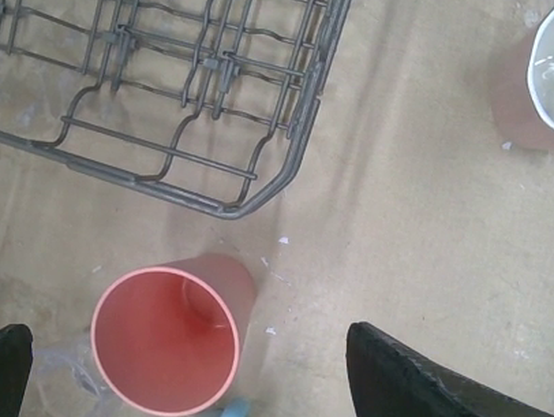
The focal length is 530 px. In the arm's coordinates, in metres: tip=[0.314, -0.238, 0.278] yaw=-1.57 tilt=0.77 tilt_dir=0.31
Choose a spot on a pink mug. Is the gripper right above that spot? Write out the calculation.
Pink mug: at (169, 324)
Going straight down, the gripper lands at: (300, 243)
Offset right in the picture ≈ -0.088 m
Offset up in the picture ≈ -0.057 m
Picture right, in the arm's axes = (cos(yaw), sin(yaw)) = (cos(-1.57), sin(-1.57)) = (0.001, -1.000)
Picture up, in the arm's axes = (-sin(yaw), cos(yaw)) = (1.000, 0.001)
Move = offset right × picture right + offset up × picture up = -0.088 × (0.001, -1.000) + (-0.057) × (1.000, 0.001) = (-0.057, 0.088) m
Target = tip + move = (0.314, -0.238) + (-0.057, 0.088) = (0.257, -0.150) m
Length of the move = √((-0.057)² + 0.088²) = 0.105 m
Lined up (within 0.02 m)? 0.105 ≥ 0.02, so no
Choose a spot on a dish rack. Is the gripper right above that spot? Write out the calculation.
Dish rack: at (148, 51)
Going straight down, the gripper lands at: (300, 243)
Offset right in the picture ≈ -0.117 m
Offset up in the picture ≈ 0.145 m
Picture right, in the arm's axes = (cos(yaw), sin(yaw)) = (cos(-1.57), sin(-1.57)) = (0.001, -1.000)
Picture up, in the arm's axes = (-sin(yaw), cos(yaw)) = (1.000, 0.001)
Move = offset right × picture right + offset up × picture up = -0.117 × (0.001, -1.000) + 0.145 × (1.000, 0.001) = (0.145, 0.117) m
Target = tip + move = (0.314, -0.238) + (0.145, 0.117) = (0.459, -0.121) m
Length of the move = √(0.145² + 0.117²) = 0.186 m
Lined up (within 0.02 m)? 0.186 ≥ 0.02, so no
